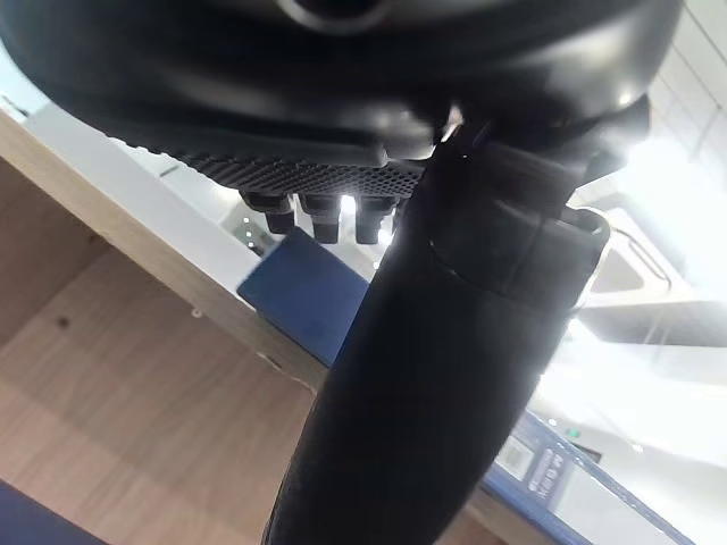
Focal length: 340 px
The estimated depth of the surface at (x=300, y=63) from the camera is 42 millimetres.
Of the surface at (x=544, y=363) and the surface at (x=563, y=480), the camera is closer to the surface at (x=544, y=363).
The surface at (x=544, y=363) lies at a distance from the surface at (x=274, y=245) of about 108 millimetres.
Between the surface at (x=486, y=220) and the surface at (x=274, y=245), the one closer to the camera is the surface at (x=486, y=220).
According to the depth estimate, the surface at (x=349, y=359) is 60 millimetres from the camera.
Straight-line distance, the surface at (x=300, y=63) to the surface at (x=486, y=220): 32 millimetres.
